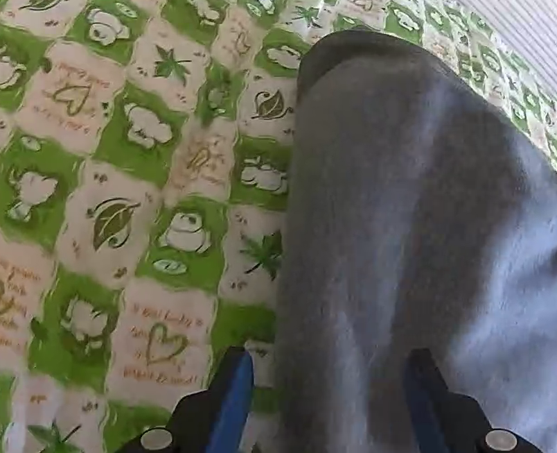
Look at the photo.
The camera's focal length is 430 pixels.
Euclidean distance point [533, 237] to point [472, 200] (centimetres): 4.4
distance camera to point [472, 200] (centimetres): 17.0
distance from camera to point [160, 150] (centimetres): 19.4
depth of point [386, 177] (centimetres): 16.5
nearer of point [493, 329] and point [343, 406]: point [343, 406]
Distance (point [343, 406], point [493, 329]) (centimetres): 8.5
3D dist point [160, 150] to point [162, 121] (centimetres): 1.6
